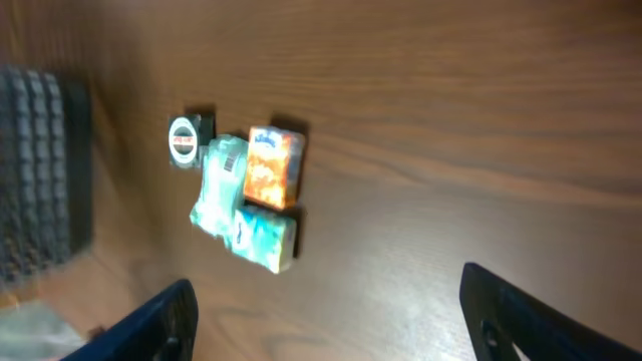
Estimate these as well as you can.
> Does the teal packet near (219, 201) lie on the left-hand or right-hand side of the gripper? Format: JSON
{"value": "left"}
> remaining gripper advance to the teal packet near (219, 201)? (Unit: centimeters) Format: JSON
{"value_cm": 24.7}
